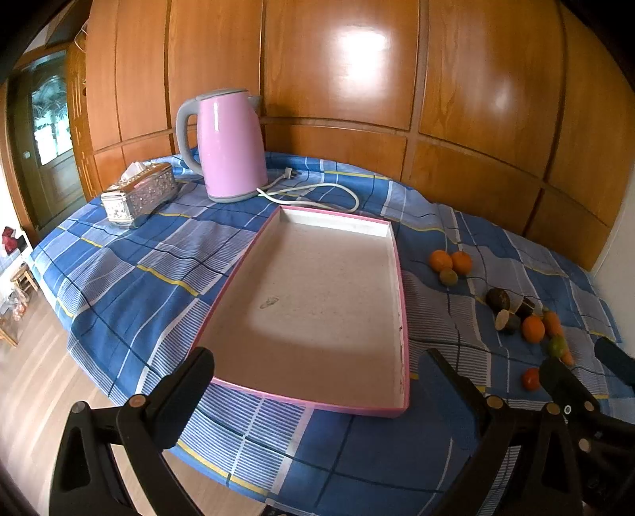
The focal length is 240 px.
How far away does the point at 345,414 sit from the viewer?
0.602ft

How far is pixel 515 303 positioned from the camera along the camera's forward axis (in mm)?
299

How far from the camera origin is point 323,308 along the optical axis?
0.27 metres

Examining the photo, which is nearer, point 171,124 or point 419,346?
point 419,346

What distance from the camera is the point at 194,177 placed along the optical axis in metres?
0.61

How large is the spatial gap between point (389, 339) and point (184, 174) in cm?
74.9

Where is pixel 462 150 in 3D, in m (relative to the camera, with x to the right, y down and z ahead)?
(0.348, -0.300, 0.445)

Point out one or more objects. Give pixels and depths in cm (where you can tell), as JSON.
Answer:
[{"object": "pink kettle", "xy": [230, 146], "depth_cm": 41.4}, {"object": "floor", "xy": [31, 376]}, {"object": "empty pink-rimmed tray", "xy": [401, 301], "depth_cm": 25.2}, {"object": "silver tissue box", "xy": [139, 195], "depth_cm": 40.6}, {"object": "white cord", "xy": [354, 201]}]

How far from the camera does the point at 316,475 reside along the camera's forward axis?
147 millimetres

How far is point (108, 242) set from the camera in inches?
15.02

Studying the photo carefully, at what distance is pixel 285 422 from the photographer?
177 millimetres

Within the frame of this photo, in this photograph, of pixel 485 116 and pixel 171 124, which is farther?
pixel 171 124

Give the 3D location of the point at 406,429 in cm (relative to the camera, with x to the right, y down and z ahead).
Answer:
(8.0, 13.3, 17.2)

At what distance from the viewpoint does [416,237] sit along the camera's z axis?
409 mm

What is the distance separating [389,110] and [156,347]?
61.9 centimetres

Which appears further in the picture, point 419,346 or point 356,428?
point 419,346

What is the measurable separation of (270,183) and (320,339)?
0.42 metres

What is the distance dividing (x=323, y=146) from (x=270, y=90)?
0.706 ft
